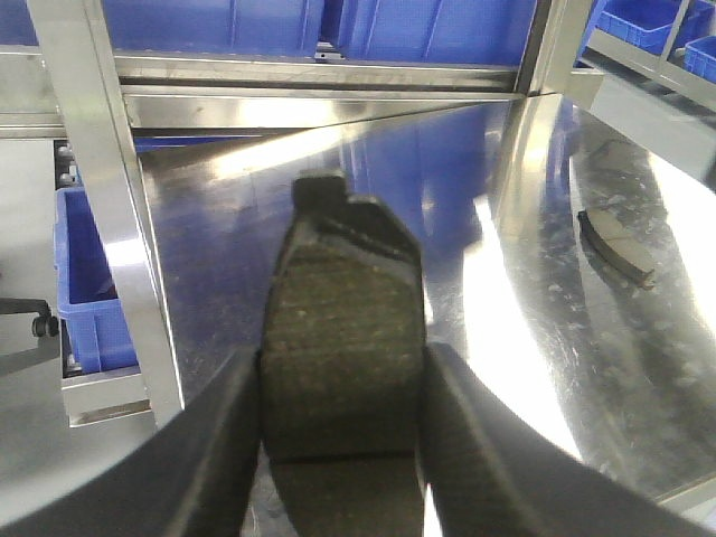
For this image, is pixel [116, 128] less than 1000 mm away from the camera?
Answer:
Yes
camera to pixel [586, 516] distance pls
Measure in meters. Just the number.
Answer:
0.062
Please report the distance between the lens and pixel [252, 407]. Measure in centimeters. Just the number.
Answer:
10.0
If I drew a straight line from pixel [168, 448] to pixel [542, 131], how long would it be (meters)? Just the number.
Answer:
0.749
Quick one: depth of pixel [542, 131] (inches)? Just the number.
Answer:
29.3
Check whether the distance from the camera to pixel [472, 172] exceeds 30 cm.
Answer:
Yes
